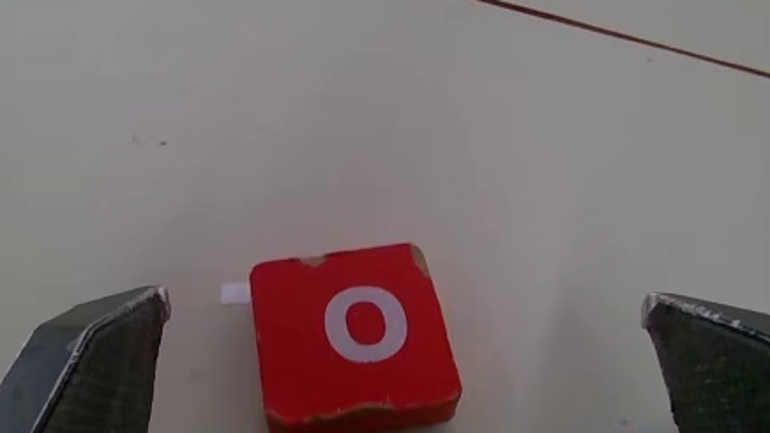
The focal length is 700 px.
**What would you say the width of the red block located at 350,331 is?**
Probably around 3.0 centimetres.

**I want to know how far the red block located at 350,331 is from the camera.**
The red block located at 350,331 sits about 11.1 centimetres away.

